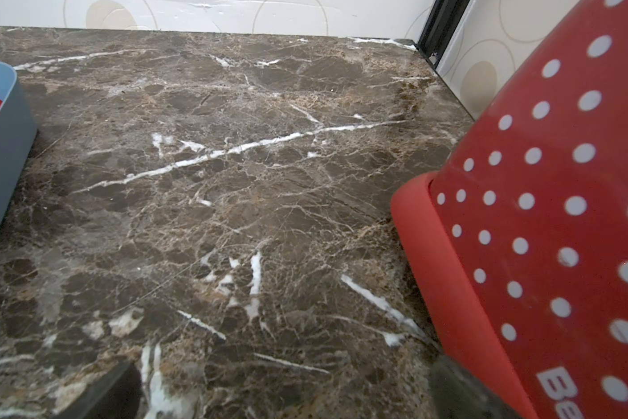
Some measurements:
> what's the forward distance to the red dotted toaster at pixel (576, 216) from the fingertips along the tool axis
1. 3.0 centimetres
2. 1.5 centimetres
1. 3.0 centimetres
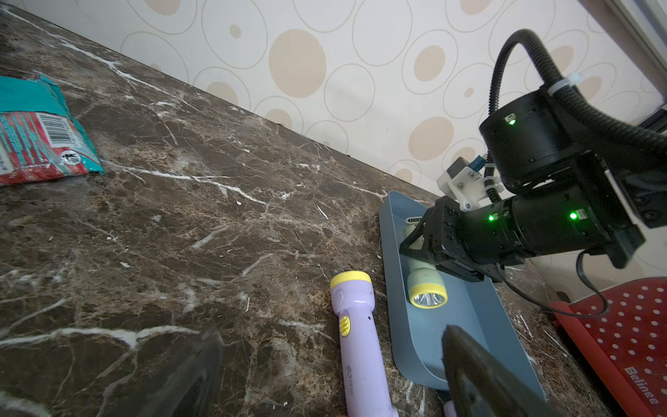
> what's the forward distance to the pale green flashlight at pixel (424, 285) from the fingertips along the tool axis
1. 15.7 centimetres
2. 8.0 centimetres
1. 15.7 centimetres
